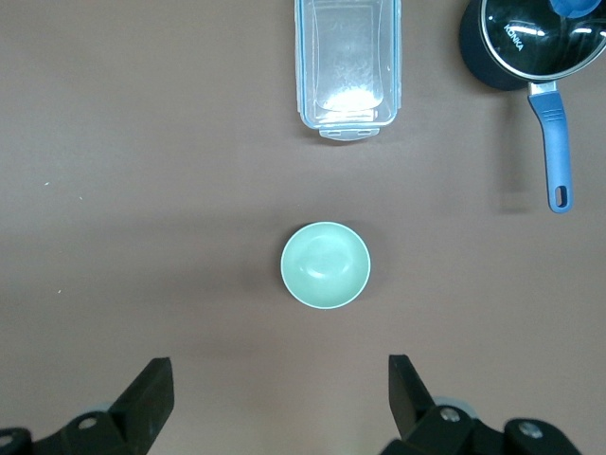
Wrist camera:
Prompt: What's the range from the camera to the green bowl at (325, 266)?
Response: ~59.8 cm

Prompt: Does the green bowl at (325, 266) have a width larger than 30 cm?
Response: No

